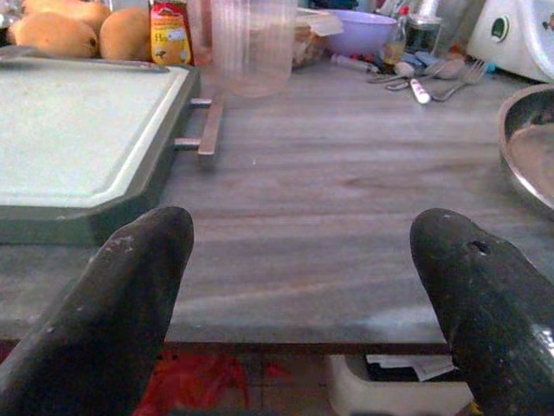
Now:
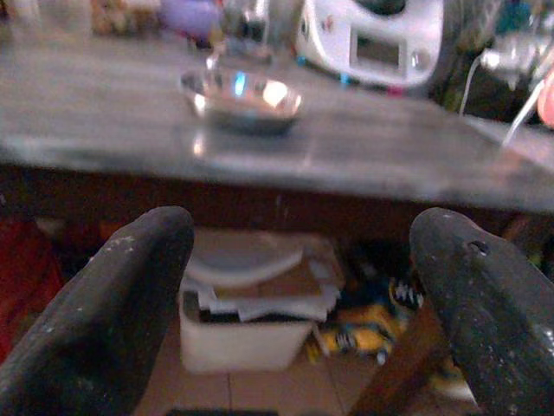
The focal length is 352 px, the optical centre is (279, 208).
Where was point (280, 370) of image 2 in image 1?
out of view
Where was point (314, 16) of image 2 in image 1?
[531, 16]
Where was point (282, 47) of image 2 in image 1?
[454, 56]
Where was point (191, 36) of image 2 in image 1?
[365, 58]
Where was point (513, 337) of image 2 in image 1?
on the gripper
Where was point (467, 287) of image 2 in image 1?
on the gripper
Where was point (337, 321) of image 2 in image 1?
hidden
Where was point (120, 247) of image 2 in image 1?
on the gripper
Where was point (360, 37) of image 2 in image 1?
out of view
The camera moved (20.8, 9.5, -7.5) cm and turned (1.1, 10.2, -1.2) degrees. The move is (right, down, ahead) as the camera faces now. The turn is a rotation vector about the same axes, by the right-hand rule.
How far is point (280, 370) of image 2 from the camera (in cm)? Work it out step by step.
In image 1: out of view, so can't triangulate
Depth ≈ 89.2 cm
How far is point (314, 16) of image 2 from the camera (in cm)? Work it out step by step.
In image 1: (531, 16)
Lens distortion: small
Corrected for the turn = (531, 16) rotated by (-1.1, -10.2, 1.2) degrees = (448, 47)
Parallax in x = 448 - 314 = 134 px
Pixels from centre = 448 - 279 = 169 px
Depth = (focal length · move right - pixels from centre · move ahead) / parallax = (352 · 20.8 - 169 · (-7.5)) / 134 = (7321.6 - (-1267.5)) / 134 = 8589.1 / 134 = 64.1 cm
